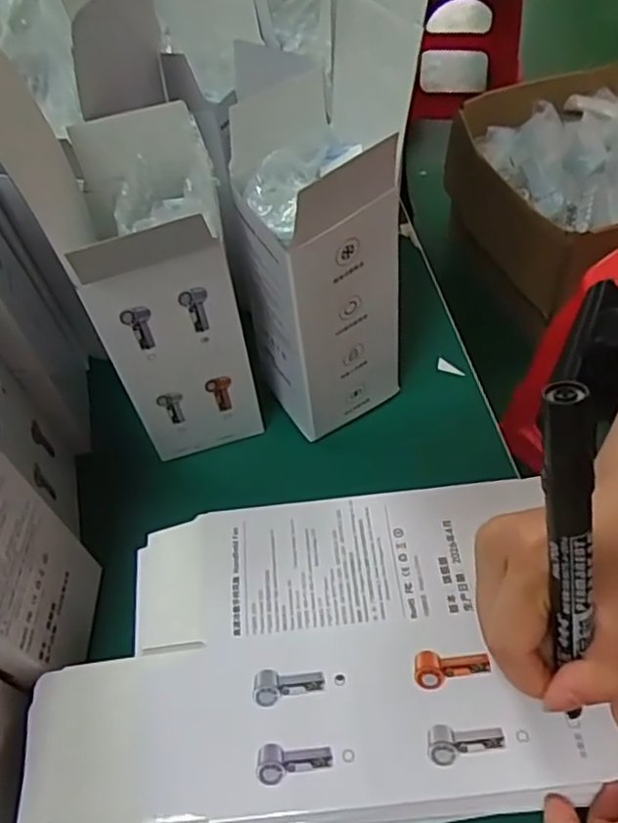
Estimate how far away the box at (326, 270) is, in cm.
37.4
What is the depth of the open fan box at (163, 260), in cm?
36.9
